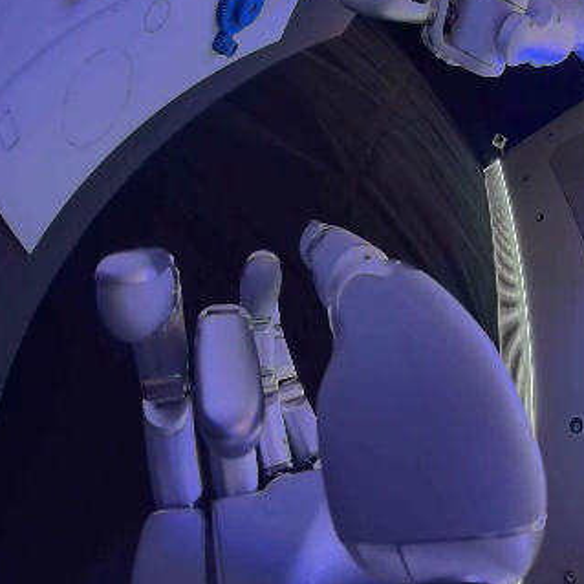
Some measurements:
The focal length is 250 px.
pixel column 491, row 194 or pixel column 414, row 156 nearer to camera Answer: pixel column 414, row 156
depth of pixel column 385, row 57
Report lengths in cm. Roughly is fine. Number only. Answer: 153
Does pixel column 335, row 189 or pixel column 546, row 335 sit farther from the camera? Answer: pixel column 546, row 335
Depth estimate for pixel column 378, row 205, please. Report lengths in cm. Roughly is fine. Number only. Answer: 91
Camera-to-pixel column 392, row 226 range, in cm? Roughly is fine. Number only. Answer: 93
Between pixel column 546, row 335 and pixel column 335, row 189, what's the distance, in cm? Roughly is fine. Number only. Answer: 143
